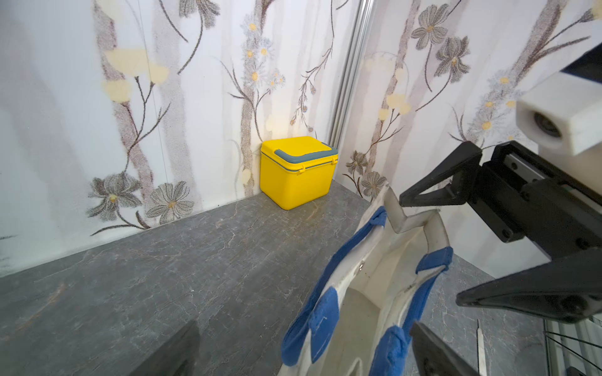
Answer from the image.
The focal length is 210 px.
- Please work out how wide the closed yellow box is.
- Approximately 0.214 m
